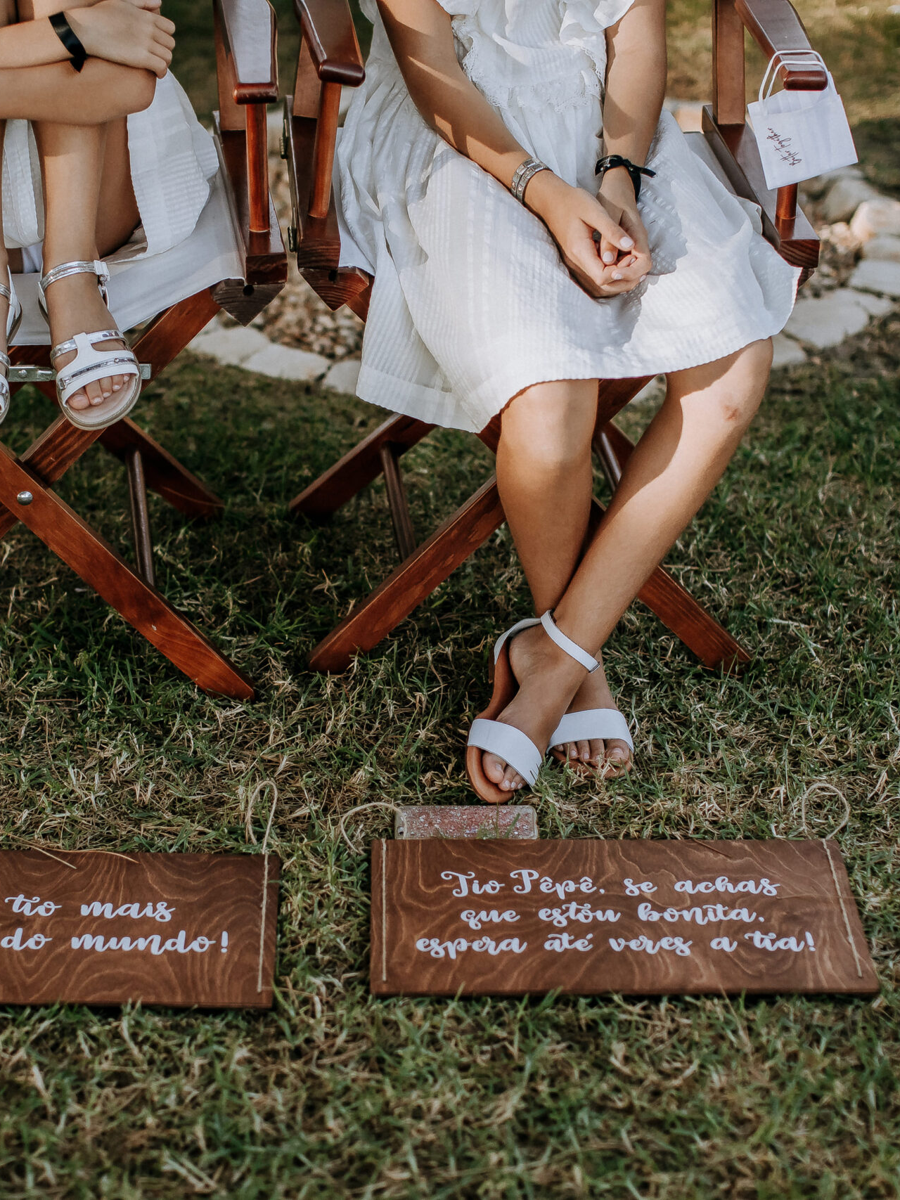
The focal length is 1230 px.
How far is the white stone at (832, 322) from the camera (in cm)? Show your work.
Endpoints: (786, 332), (867, 310)
Physical span ≈ 23.1 cm
Span in pixels = sqrt((867 - 786)^2 + (332 - 310)^2) = 84 px
Distance from the camera = focal length * physical span / span in pixels = 1230 * 23.1 / 84 = 338.2 cm
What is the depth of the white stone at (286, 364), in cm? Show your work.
Endpoints: (251, 355), (324, 373)
Physical span ≈ 19.8 cm
Span in pixels = sqrt((324 - 251)^2 + (373 - 355)^2) = 75 px
Distance from the camera = focal length * physical span / span in pixels = 1230 * 19.8 / 75 = 324.7 cm
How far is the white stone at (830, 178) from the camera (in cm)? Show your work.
Endpoints: (802, 192), (861, 171)
Physical span ≈ 20.9 cm
Span in pixels = sqrt((861 - 802)^2 + (192 - 171)^2) = 63 px
Distance from the camera = focal length * physical span / span in pixels = 1230 * 20.9 / 63 = 408.0 cm
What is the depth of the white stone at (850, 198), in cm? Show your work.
Endpoints: (818, 217), (867, 181)
Physical span ≈ 19.3 cm
Span in pixels = sqrt((867 - 818)^2 + (217 - 181)^2) = 61 px
Distance from the camera = focal length * physical span / span in pixels = 1230 * 19.3 / 61 = 389.2 cm
